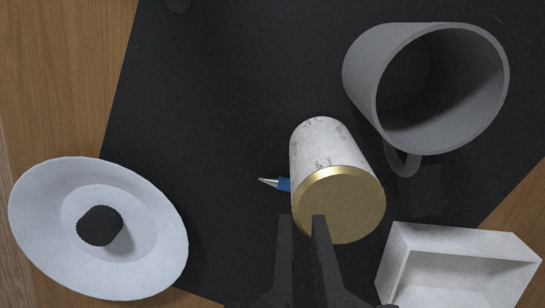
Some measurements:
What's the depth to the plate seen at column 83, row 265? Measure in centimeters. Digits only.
38.7
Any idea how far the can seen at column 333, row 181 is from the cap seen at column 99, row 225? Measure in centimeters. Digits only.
28.3
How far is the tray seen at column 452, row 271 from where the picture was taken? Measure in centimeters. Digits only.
37.7
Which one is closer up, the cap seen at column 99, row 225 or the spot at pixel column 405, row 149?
spot at pixel column 405, row 149
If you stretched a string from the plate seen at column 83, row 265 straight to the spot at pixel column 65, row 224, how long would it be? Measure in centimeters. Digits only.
6.2
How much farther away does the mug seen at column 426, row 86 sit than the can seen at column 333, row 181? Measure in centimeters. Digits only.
8.2
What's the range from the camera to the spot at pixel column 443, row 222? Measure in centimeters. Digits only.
35.2
